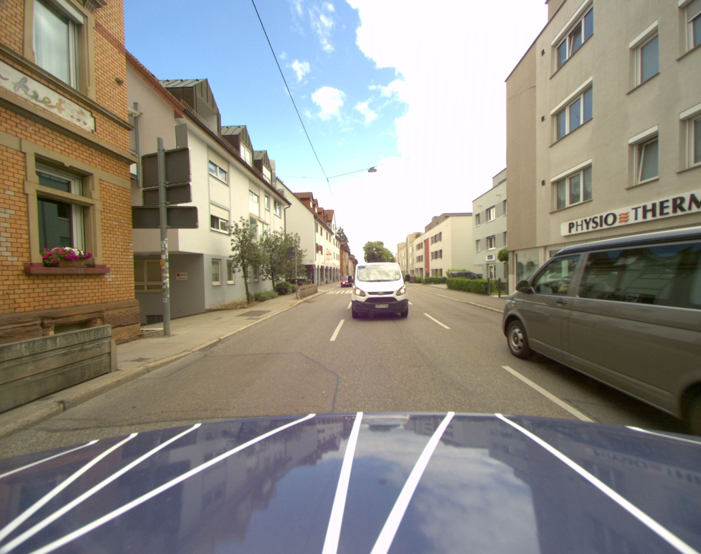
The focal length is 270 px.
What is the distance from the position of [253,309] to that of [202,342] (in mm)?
6788

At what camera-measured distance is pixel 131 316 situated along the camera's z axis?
6778 mm

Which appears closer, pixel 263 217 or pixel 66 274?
pixel 66 274

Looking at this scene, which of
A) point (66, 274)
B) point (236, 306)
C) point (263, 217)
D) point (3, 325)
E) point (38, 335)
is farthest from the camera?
point (263, 217)

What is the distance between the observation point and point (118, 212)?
6597 millimetres

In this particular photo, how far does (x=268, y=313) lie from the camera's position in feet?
40.4

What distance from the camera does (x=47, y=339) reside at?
16.6 ft

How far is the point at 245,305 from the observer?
604 inches

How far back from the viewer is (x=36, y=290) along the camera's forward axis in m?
4.98

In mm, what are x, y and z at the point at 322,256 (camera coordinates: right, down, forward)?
(-4535, -3028, 39801)

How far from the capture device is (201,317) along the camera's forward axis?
40.4 feet

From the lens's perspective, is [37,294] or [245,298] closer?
[37,294]

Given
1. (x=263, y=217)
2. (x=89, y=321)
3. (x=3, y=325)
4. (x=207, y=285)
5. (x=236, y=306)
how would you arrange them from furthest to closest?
(x=263, y=217), (x=236, y=306), (x=207, y=285), (x=89, y=321), (x=3, y=325)

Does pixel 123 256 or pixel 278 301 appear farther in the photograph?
pixel 278 301

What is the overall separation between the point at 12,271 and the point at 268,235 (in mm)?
14390

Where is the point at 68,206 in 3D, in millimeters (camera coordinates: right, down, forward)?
(-5645, -1394, 5495)

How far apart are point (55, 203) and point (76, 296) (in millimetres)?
1817

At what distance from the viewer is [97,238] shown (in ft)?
19.9

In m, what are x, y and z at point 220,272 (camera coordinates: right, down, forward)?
(-7.23, -0.24, 14.89)

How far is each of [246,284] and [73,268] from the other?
12.3 m

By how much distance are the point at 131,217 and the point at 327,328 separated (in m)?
6.13

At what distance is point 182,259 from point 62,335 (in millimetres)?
8459

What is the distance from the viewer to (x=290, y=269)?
21107 mm
